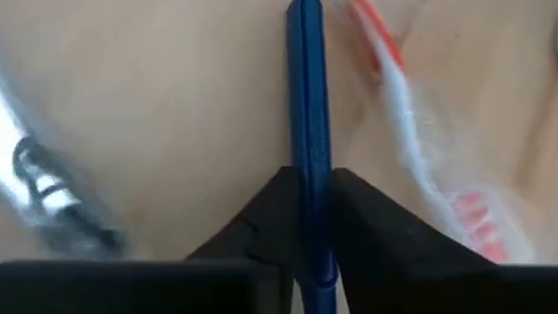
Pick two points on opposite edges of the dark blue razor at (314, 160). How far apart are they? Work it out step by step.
Physical span ~ 1.0 cm
Opposite edges: (293, 162), (330, 160)
Span in the image = sqrt((330 - 293)**2 + (162 - 160)**2) = 37 px
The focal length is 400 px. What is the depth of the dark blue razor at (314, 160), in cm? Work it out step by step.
Distance from the camera = focal length * physical span / span in the image = 400 * 1.0 / 37 = 10.8 cm
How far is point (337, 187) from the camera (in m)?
0.09
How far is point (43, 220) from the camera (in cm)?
8.9
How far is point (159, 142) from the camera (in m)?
0.10
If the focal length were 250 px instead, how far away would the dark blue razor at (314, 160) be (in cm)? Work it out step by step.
Distance from the camera = focal length * physical span / span in the image = 250 * 1.0 / 37 = 6.8 cm
